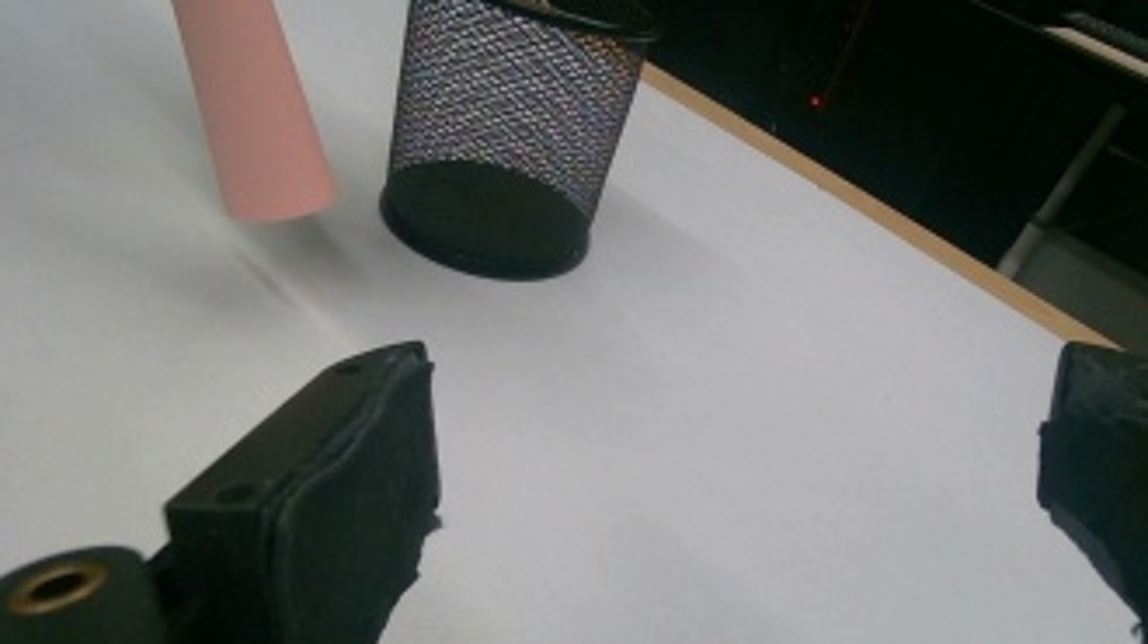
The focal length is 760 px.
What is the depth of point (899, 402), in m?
0.304
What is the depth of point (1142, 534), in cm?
7.7
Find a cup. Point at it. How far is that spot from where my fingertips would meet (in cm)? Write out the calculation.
Where the fingertips would meet: pixel (736, 374), depth ≈ 11.2 cm
Cup: pixel (516, 106), depth ≈ 24.5 cm
Forward = object depth − fingertip depth = 24.5 − 11.2 = 13.3 cm
Right of the fingertips ≈ -6.1 cm
Down from the fingertips ≈ -7.9 cm
Total distance = √(forward² + right² + down²) = √(13.3² + (-6.1)² + (-7.9)²) = 16.6 cm
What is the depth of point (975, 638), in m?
0.215
